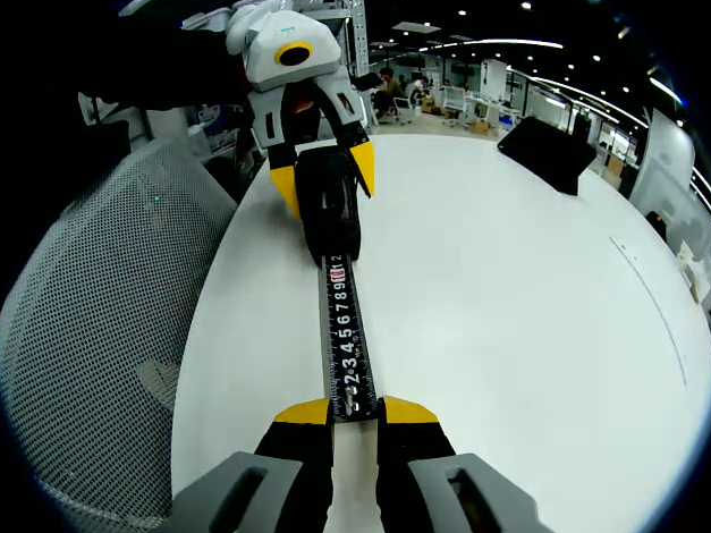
At what distance from the camera does the surface at (238,284) appear (mm)? Roughly is fine. 201
At what distance from the camera does the surface at (509,119) appear (mm)? Roughly is fine. 2958
At what distance from the camera does the surface at (481,438) appear (mm)? Roughly is fine. 99
At what distance from the camera does the surface at (228,441) appear (mm)? Roughly is fine. 104
At what distance from the camera does the surface at (246,365) appear (mm)? Roughly is fine. 145
At what distance from the camera does the surface at (281,312) appear (mm)? Roughly is fine. 176
